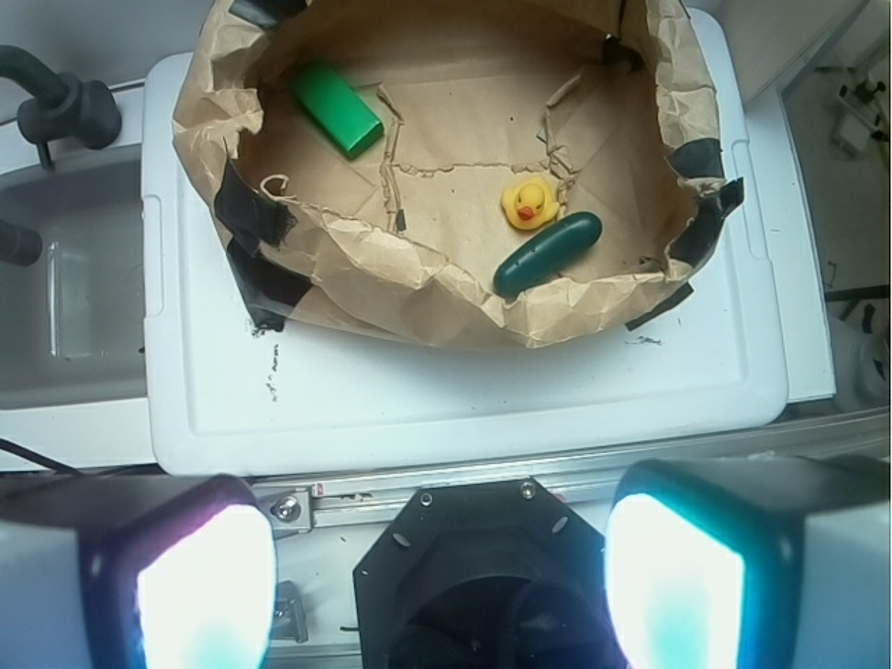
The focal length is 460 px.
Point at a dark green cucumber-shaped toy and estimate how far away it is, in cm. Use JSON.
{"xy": [567, 237], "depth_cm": 27.0}
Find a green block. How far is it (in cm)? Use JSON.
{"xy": [329, 101], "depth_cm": 29.0}
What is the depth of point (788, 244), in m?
0.286
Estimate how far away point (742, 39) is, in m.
0.277
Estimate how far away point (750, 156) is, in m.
0.293
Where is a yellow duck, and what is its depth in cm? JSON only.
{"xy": [527, 205], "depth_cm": 27.5}
